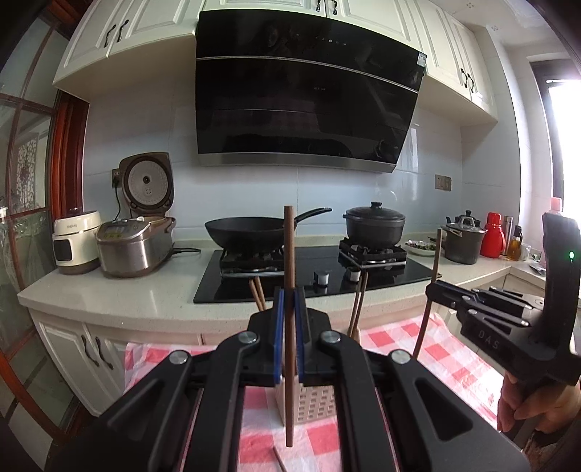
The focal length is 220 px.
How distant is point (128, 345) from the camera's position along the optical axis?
0.434 meters

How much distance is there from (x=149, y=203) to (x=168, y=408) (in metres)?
1.005

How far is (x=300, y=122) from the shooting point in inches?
31.12

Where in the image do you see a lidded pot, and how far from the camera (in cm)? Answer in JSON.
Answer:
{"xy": [374, 225], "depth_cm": 73.5}

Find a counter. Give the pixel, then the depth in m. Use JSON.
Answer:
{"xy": [109, 294], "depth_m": 0.492}

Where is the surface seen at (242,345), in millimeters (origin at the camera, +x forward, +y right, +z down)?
(70, -16, 37)

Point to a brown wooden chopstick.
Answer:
(289, 261)

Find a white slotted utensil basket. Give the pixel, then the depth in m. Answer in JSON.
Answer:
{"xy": [309, 403], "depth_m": 0.270}

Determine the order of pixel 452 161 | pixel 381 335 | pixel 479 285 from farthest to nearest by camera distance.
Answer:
pixel 452 161, pixel 479 285, pixel 381 335

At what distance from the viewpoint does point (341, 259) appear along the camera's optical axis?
85.6cm

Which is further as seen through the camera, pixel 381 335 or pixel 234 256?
pixel 234 256

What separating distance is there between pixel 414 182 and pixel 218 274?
1164mm

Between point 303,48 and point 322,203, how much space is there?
0.713 m

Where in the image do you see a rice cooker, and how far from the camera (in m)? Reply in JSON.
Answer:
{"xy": [134, 243], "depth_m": 0.590}

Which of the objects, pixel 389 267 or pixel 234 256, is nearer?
pixel 234 256

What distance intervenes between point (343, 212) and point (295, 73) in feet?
2.287

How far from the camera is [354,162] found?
95.2 cm

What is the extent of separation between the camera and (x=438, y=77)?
650 mm

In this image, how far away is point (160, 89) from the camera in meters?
0.778

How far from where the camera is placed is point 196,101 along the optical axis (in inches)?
25.88

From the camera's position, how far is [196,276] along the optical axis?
26.66 inches

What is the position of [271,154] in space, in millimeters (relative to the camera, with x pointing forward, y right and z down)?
(870, -74, -348)

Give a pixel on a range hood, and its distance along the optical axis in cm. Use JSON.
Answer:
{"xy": [309, 109], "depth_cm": 75.7}
